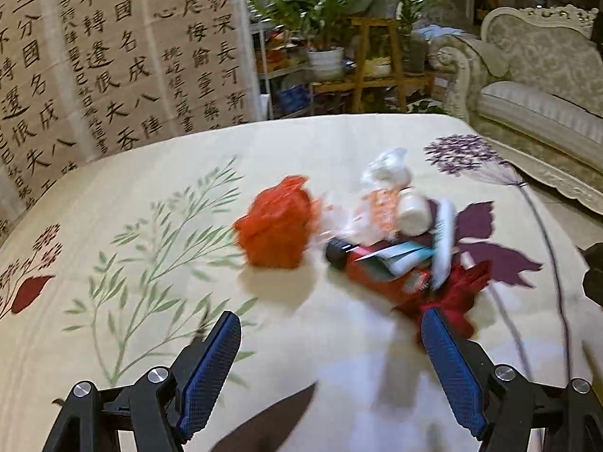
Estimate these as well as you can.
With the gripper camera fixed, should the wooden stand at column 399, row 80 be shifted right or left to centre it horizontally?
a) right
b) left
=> b)
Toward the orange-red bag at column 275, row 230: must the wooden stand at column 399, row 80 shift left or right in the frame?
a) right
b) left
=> b)
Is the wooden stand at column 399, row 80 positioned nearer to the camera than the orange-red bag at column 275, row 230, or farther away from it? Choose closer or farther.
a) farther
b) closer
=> a)
